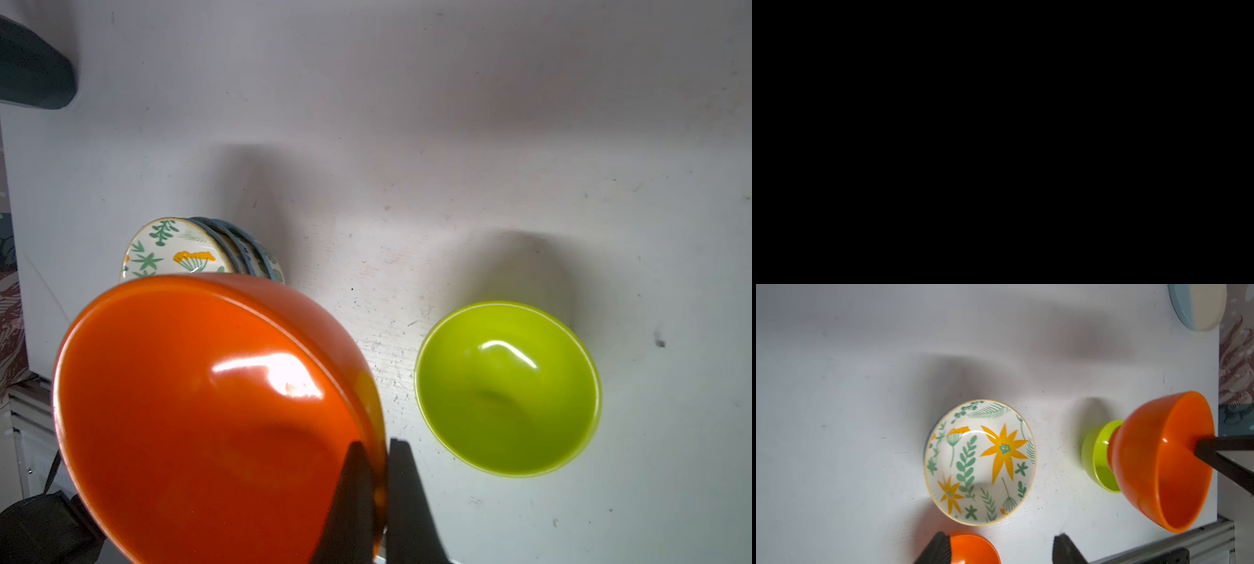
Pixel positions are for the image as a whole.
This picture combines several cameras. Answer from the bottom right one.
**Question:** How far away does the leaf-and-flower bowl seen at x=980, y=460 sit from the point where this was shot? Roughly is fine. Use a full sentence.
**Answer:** The leaf-and-flower bowl seen at x=980, y=460 lies at roughly 0.26 m from the camera.

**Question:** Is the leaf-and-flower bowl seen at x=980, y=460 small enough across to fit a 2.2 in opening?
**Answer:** No

